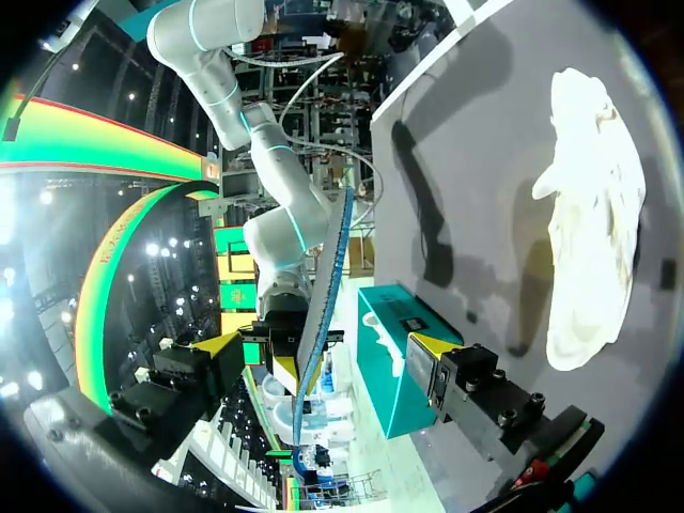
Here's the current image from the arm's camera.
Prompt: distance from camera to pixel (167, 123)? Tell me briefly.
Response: 3.58 m, roughly.

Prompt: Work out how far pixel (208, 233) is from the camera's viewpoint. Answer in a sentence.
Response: Pixel (208, 233) sits about 6.20 m away.

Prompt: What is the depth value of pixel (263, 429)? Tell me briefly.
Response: Close to 5.79 m.

